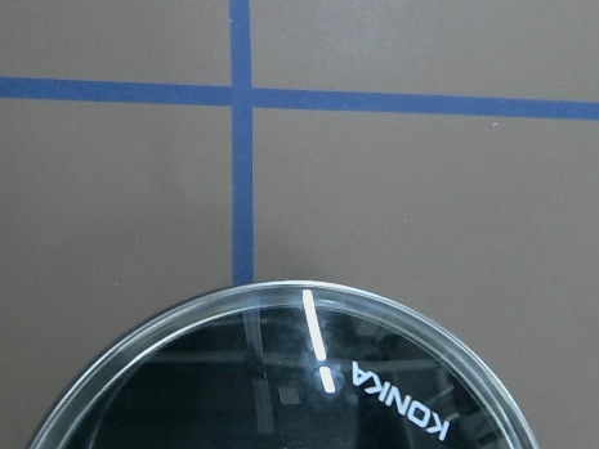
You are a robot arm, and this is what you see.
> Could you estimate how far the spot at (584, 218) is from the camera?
I'd estimate 33.6cm.
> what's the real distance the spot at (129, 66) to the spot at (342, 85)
I'd say 10.9cm.
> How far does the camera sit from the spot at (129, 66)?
Maybe 29.4cm.
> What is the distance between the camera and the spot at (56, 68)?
About 28.6cm from the camera.
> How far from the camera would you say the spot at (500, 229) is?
Roughly 32.5cm.
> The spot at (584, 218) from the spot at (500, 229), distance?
Somewhere around 5.1cm.
